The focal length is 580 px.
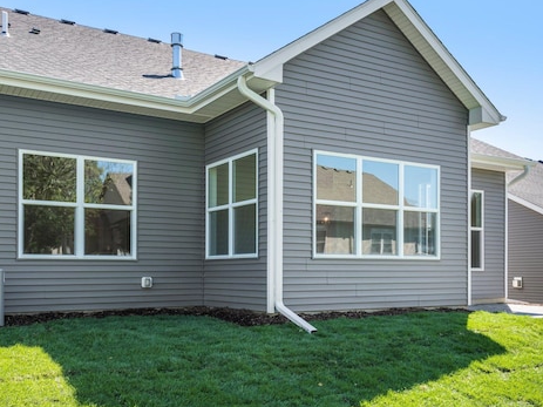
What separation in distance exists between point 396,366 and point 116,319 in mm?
3928

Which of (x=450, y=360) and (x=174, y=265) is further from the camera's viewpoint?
(x=174, y=265)

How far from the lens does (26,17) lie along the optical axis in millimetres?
11238

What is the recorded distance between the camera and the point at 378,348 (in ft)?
19.8

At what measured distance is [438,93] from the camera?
30.9 feet

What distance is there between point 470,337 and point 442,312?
1.83 m

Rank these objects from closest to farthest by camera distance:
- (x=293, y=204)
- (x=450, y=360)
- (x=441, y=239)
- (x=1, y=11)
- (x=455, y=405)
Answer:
(x=455, y=405), (x=450, y=360), (x=293, y=204), (x=441, y=239), (x=1, y=11)

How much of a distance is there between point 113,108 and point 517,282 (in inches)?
581

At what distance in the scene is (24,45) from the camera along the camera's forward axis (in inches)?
375

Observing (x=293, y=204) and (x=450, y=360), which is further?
(x=293, y=204)

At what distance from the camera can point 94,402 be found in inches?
165

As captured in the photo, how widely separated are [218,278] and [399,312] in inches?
107

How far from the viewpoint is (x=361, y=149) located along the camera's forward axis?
8.54 metres

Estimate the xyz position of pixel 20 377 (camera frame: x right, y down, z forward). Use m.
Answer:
(-2.01, 1.39, 4.71)

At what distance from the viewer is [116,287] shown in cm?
866

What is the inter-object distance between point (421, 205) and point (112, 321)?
16.1ft

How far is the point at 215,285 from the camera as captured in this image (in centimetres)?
898

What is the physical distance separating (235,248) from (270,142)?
5.77 feet

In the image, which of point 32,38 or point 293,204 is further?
point 32,38

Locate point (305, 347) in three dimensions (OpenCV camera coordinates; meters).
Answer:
(0.35, 1.47, 5.92)

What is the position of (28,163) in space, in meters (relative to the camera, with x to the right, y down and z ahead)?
(-3.35, -0.55, 8.14)

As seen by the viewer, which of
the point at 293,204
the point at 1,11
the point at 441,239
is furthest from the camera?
the point at 1,11

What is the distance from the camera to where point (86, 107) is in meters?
8.53
